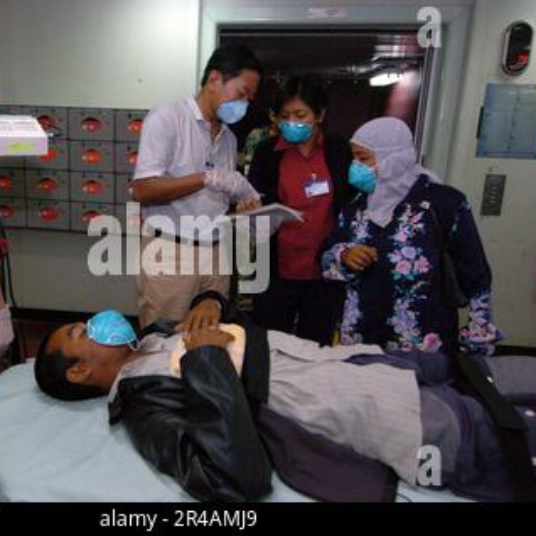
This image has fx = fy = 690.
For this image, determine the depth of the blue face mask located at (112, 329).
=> 185.8 cm
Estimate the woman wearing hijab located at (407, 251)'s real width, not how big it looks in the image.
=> 49.4 cm
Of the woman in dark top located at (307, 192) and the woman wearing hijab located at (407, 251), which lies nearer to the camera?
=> The woman wearing hijab
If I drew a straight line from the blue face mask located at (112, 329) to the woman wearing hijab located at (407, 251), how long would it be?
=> 94.5 cm
